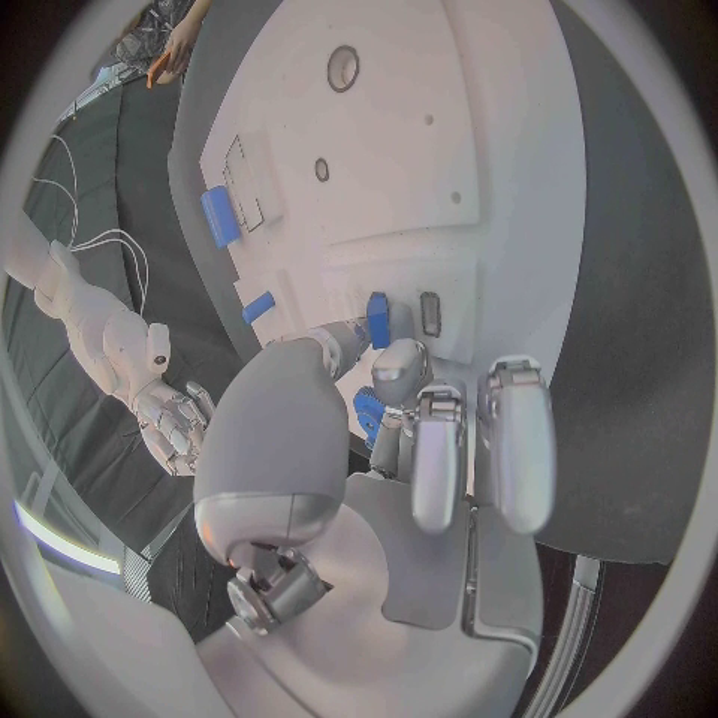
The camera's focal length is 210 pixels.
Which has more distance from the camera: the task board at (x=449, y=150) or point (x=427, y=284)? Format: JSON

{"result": "point (x=427, y=284)"}

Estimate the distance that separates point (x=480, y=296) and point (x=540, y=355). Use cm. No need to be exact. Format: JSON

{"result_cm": 5}

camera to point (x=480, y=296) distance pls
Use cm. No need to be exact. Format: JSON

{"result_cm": 10}

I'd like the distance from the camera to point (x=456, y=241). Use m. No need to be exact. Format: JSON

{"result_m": 0.09}

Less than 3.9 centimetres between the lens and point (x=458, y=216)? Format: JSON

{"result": false}

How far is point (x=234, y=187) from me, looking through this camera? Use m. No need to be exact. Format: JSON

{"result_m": 0.16}

